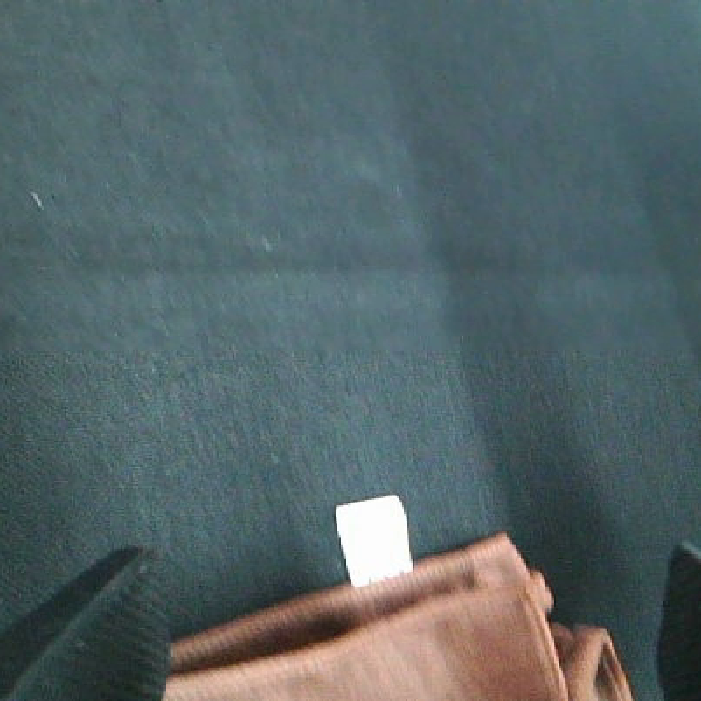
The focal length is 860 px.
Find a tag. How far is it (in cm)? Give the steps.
Position in the image: (373, 532)
Endpoints: (367, 501), (382, 577)
Apparent span = sqrt((382 - 367)^2 + (577 - 501)^2) = 77 px
Actual span: about 2.8 cm
Depth = focal length * actual span / apparent span = 860 * 2.8 / 77 = 31.3 cm
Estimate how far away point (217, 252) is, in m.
0.32
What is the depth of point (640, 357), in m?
0.44
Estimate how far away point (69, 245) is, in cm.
29.3
